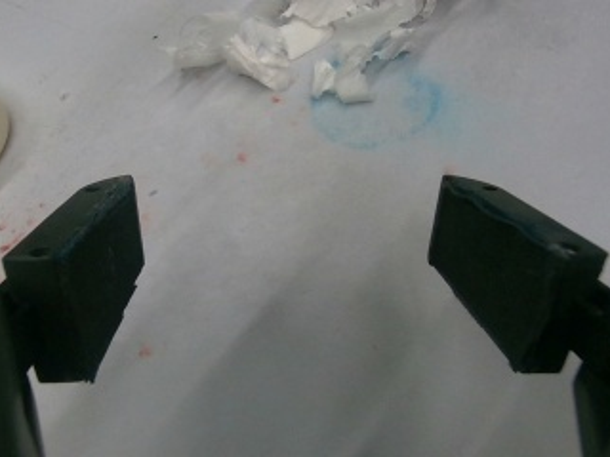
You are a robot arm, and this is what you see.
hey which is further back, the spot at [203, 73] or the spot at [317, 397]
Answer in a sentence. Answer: As for the spot at [203, 73] and the spot at [317, 397], the farther away is the spot at [203, 73].
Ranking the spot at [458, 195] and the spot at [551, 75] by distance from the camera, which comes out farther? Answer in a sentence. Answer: Of the two, the spot at [458, 195] and the spot at [551, 75], the farther is the spot at [551, 75].
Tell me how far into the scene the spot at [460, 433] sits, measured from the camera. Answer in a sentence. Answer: Along the camera's viewing axis, the spot at [460, 433] is 10.0 cm out.
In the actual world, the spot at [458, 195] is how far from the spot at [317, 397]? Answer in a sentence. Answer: The Euclidean distance from the spot at [458, 195] to the spot at [317, 397] measures 6.1 cm.
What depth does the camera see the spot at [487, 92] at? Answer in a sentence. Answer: Along the camera's viewing axis, the spot at [487, 92] is 14.5 cm out.
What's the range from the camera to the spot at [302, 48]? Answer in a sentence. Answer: The z-distance from the camera to the spot at [302, 48] is 17.1 cm.
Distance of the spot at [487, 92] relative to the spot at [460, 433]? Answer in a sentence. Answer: The direct distance between the spot at [460, 433] and the spot at [487, 92] works out to 10.7 cm.
